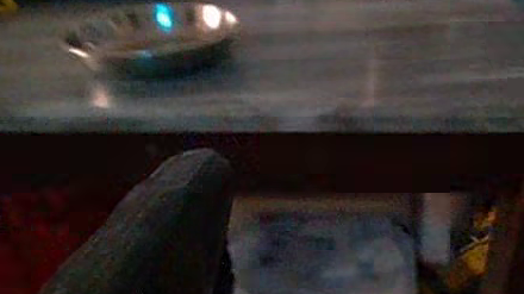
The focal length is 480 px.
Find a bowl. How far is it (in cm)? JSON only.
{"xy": [151, 41], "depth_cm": 47.2}
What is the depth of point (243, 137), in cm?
35.6
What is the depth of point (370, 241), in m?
0.89
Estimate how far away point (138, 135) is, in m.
0.36
